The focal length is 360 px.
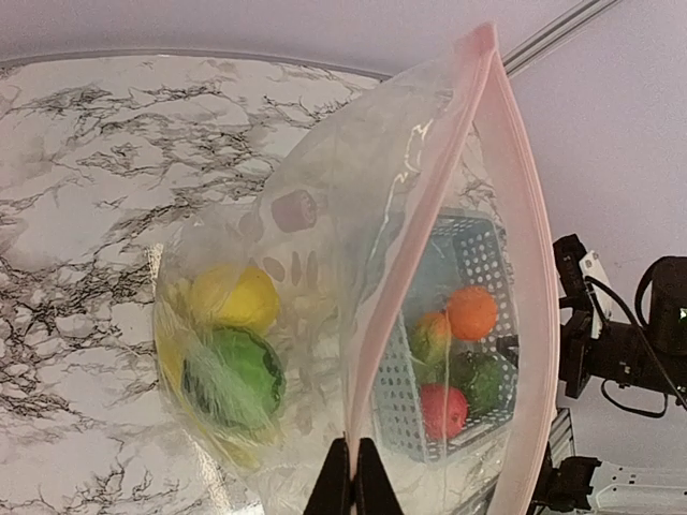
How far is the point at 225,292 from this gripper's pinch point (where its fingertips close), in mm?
203

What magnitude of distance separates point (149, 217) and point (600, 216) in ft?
2.307

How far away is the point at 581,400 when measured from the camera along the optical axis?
24.33 inches

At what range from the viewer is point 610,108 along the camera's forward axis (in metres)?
0.496

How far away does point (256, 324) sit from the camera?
0.270 meters

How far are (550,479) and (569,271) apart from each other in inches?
15.84

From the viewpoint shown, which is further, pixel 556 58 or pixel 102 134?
pixel 556 58

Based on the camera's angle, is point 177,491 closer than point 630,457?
Yes

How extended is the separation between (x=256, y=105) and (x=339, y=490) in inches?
18.35

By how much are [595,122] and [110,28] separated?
78.4 centimetres

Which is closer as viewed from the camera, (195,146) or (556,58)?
(195,146)

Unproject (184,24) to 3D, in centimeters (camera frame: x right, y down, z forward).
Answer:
(-22.0, -31.8, 37.2)

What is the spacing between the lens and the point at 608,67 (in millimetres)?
477

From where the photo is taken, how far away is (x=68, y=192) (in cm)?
29.0

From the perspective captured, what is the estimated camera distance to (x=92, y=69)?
32.5cm

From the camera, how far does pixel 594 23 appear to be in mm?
470

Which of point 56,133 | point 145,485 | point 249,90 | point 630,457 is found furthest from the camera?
point 630,457

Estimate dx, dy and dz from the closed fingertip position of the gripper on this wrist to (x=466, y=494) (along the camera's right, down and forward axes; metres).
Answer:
(0.168, 0.281, 0.343)

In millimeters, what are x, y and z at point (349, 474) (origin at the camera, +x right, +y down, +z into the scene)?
(0, 50, 76)

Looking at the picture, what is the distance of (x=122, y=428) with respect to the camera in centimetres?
26.7

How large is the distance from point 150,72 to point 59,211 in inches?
8.35

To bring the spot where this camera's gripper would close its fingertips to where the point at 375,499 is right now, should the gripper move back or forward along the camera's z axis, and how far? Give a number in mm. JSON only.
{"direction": "back", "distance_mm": 30}

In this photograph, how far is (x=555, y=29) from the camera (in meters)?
0.518

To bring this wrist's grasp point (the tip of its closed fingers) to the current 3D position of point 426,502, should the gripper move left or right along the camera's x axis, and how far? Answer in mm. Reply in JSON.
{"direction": "right", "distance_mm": 100}

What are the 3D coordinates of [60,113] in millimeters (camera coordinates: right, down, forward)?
(-329, -172, 296)

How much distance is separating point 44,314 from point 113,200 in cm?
13.6

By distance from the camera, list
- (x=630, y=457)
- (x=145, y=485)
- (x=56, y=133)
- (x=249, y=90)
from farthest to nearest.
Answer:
1. (x=630, y=457)
2. (x=249, y=90)
3. (x=56, y=133)
4. (x=145, y=485)
